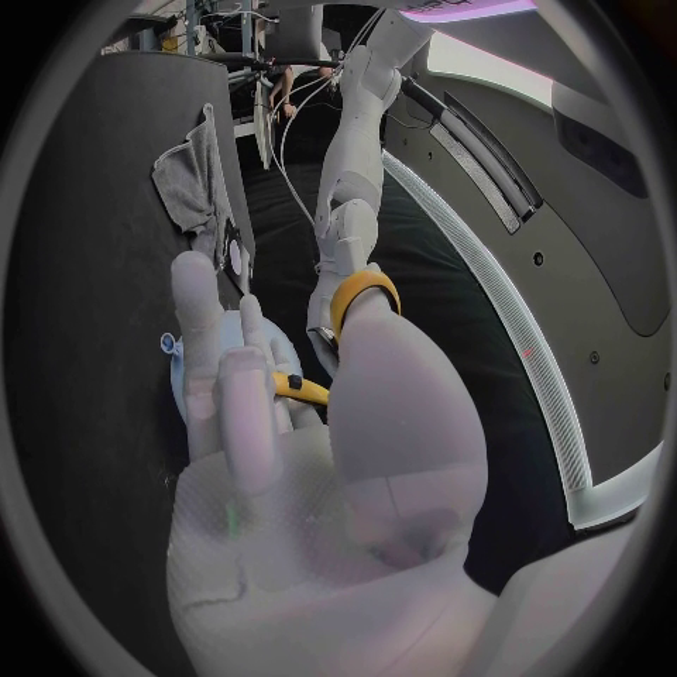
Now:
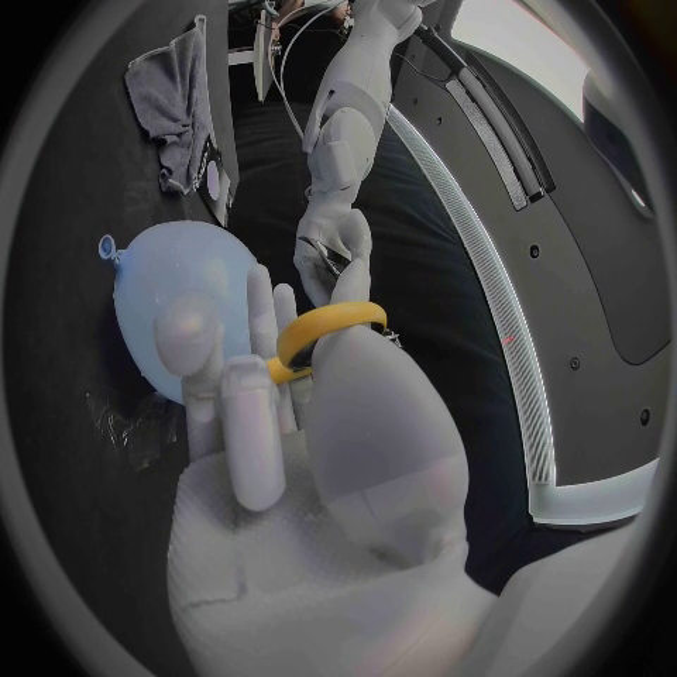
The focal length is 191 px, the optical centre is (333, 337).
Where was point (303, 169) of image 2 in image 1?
[311, 229]
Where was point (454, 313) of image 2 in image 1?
[470, 340]
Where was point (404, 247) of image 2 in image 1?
[413, 287]
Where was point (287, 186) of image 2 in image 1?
[298, 248]
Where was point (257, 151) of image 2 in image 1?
[268, 216]
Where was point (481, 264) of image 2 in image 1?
[489, 284]
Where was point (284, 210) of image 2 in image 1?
[297, 271]
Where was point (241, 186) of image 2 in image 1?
[258, 254]
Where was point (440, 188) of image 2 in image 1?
[440, 219]
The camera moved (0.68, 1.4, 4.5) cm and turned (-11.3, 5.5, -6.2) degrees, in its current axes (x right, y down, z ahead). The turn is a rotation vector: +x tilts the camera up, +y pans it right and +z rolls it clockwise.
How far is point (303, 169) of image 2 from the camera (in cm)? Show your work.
Match in image 1: (311, 229)
Lens distortion: too large to triangulate
Depth by eye ≈ 112.2 cm
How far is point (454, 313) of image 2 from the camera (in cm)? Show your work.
Match in image 1: (470, 340)
Lens distortion: too large to triangulate
Depth by eye ≈ 108.3 cm
